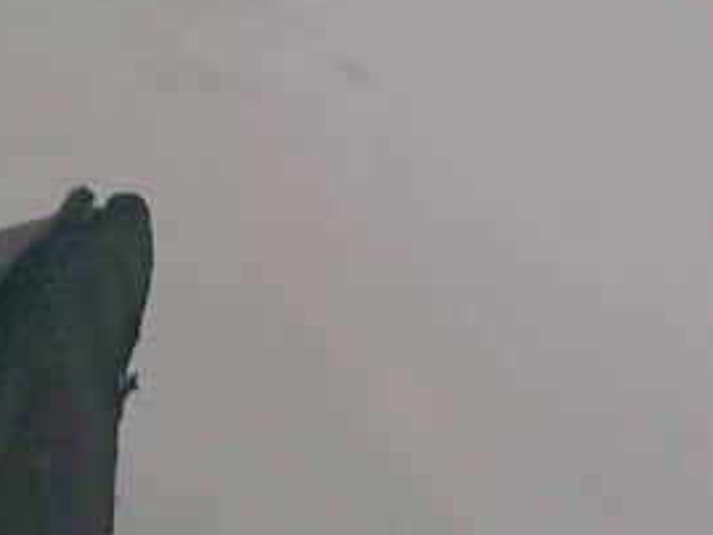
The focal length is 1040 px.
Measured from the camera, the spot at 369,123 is 23.5 cm away.
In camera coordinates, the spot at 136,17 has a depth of 23.2 cm.
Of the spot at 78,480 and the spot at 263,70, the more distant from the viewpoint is the spot at 263,70.
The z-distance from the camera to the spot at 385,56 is 25.5 cm.
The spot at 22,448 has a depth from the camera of 6.9 cm.
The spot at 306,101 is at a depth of 23.2 cm.
